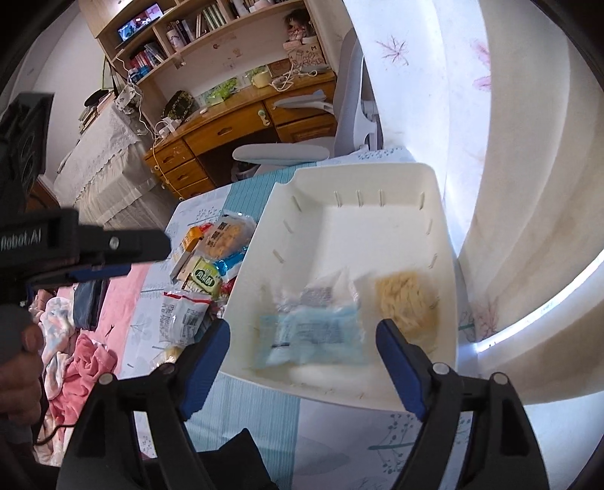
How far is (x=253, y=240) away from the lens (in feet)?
0.986

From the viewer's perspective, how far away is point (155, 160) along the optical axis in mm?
1104

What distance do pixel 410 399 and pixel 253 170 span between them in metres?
1.560

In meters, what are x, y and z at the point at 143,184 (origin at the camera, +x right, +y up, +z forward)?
(-1.055, 0.498, 1.205)

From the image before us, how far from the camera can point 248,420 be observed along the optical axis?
0.832 feet

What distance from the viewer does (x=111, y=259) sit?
86mm

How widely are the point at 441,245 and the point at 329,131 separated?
992mm

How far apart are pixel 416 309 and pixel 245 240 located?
0.298 metres

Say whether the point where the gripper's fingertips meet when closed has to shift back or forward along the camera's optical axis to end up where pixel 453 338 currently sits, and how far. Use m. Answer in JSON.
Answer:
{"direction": "forward", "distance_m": 0.039}

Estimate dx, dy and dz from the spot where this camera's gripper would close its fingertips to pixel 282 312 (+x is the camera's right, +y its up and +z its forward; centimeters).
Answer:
(-2.7, -3.0, 15.3)

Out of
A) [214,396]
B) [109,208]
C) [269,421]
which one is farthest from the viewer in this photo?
[109,208]

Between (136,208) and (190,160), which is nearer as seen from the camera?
(190,160)

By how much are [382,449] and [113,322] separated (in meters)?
0.964

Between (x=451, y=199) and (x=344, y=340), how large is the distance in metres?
0.247

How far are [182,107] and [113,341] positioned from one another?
1.477m

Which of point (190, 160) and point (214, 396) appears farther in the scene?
point (190, 160)

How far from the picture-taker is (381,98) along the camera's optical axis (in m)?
0.372

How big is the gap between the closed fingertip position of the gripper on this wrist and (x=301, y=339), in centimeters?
13.1

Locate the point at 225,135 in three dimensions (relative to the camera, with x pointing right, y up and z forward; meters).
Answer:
(-0.403, 0.643, 1.028)

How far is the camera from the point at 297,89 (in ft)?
2.702

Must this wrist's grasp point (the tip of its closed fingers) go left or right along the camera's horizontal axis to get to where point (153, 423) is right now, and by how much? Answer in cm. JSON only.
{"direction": "left", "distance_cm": 4.6}

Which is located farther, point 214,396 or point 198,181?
point 198,181

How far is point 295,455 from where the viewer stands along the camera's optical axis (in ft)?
0.697

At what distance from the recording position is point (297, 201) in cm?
41.1

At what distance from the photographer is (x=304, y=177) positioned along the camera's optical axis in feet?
1.215

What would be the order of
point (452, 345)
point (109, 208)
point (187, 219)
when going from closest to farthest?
point (452, 345), point (187, 219), point (109, 208)

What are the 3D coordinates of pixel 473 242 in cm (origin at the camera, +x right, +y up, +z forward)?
(19.2, 1.9, 20.9)
